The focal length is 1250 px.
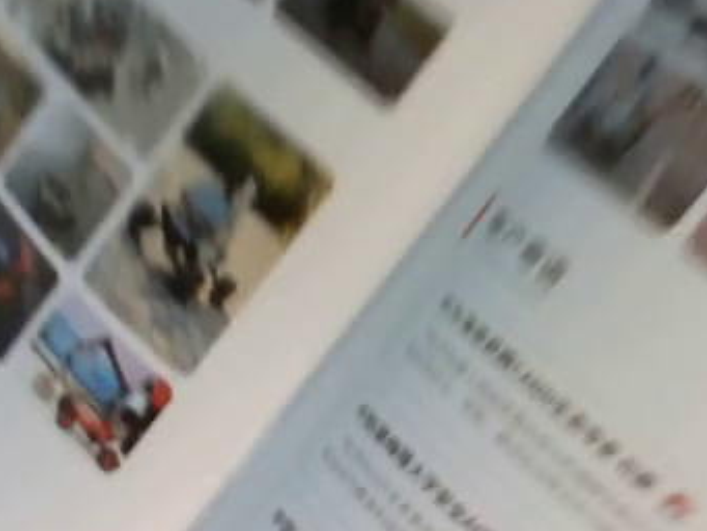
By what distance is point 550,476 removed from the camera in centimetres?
23.4

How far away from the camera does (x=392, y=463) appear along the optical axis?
253mm

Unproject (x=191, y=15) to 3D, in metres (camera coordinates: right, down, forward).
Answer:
(-0.036, -0.056, 0.285)

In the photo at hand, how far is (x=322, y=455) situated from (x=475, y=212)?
61mm

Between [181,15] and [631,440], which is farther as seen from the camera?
[181,15]

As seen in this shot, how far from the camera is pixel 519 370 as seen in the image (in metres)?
0.238

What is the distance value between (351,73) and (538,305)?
6.6 cm

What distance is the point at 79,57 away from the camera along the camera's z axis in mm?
302

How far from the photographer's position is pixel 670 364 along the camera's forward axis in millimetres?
223

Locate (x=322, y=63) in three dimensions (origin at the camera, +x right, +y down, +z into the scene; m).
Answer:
(-0.007, -0.043, 0.268)

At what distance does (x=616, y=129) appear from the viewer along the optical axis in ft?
0.772

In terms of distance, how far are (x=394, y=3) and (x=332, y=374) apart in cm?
7.9

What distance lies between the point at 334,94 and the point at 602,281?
2.87 inches

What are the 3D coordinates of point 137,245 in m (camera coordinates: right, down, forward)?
(-0.048, -0.004, 0.287)

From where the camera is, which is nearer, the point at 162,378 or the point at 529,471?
the point at 529,471

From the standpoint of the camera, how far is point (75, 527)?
293 millimetres

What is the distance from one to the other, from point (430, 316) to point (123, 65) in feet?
0.318

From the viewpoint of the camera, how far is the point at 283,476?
0.895ft

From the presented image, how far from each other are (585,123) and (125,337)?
4.54 inches

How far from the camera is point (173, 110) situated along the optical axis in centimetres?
28.5

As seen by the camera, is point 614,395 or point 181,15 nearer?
point 614,395
